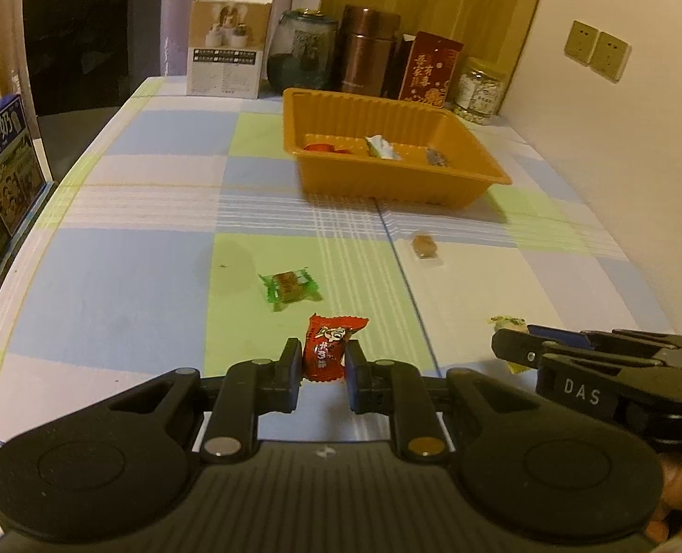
1. How distant is the surface at column 77, row 417 from the surface at column 317, row 415?
(1) 18 cm
(2) 28 cm
1
2. Roughly how far is the surface at column 376, row 318 from the surface at column 199, row 494 in the actual scene?
(1) 25 cm
(2) 43 cm
(3) 75 cm
(4) 129 cm
1
3. I'd like the distance from the camera to the surface at column 376, row 318.
(1) 29 cm
(2) 14 cm
(3) 20 cm
(4) 41 cm
1
4. Can you see whether the surface at column 550, row 19 or the surface at column 465, row 539 is farther from the camera?
(1) the surface at column 465, row 539
(2) the surface at column 550, row 19
2
5. what is distance of the surface at column 459, row 146 to the camera
(1) 91 cm
(2) 176 cm
(3) 341 cm
(4) 47 cm
4
6. Seen from the camera, which is farther off, the surface at column 77, row 417 or the surface at column 317, row 415?
(1) the surface at column 317, row 415
(2) the surface at column 77, row 417
1
7. 8 cm: is the surface at column 199, row 494 farther than that from the camera?
(1) No
(2) Yes
1
